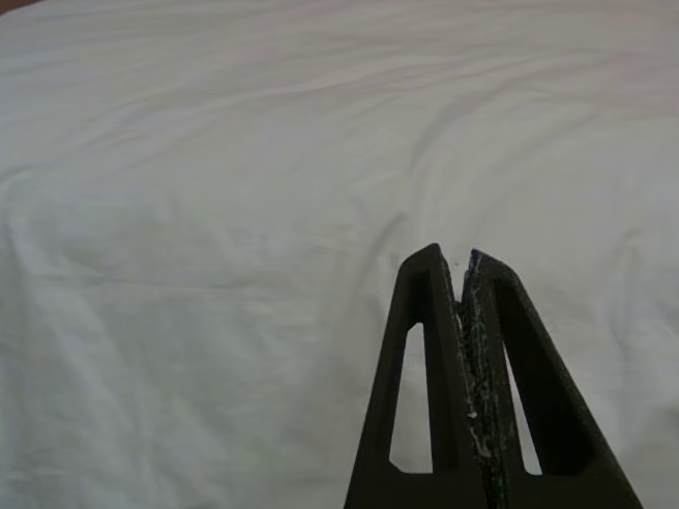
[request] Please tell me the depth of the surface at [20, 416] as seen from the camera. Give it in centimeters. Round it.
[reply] 49 cm
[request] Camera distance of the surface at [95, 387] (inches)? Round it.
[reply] 19 in
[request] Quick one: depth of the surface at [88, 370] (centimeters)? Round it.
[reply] 47 cm
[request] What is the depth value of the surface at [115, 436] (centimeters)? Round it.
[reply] 46 cm
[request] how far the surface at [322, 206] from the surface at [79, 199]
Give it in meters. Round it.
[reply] 0.18 m
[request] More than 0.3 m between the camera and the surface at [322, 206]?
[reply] yes
